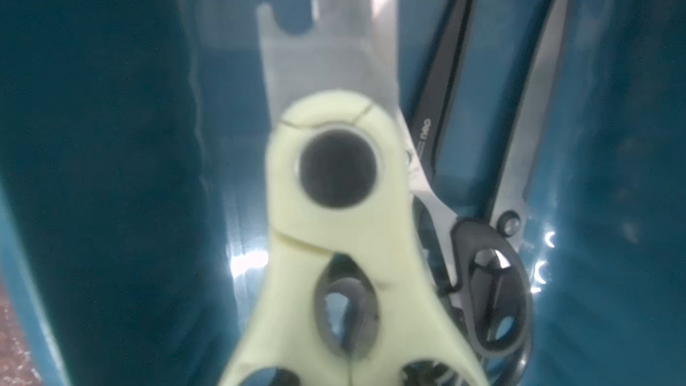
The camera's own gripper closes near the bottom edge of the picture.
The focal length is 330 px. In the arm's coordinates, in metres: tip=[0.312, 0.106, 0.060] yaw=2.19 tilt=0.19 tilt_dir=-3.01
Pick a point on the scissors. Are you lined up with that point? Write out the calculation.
Scissors: pixel (490, 285)
Where the gripper would land: (352, 385)
Gap right in the image ≈ 0.057 m
Gap up in the image ≈ 0.008 m
Image right, in the arm's axes = (cos(yaw), sin(yaw)) = (cos(2.19), sin(2.19)) = (-0.580, 0.814)
Image up, in the arm's axes = (-sin(yaw), cos(yaw)) = (-0.814, -0.580)
Move = gap right × image right + gap up × image up = 0.057 × (-0.580, 0.814) + 0.008 × (-0.814, -0.580) = (-0.040, 0.042) m
Goal = tip + move = (0.312, 0.106) + (-0.040, 0.042) = (0.272, 0.148) m
Distance to move = √((-0.040)² + 0.042²) = 0.058 m
Lined up (within 0.02 m)? 0.058 ≥ 0.02, so no
